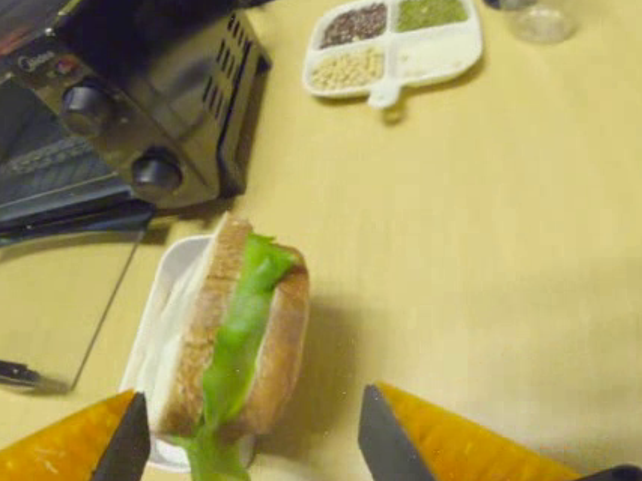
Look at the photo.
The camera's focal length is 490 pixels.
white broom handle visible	no
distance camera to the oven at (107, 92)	0.246 m
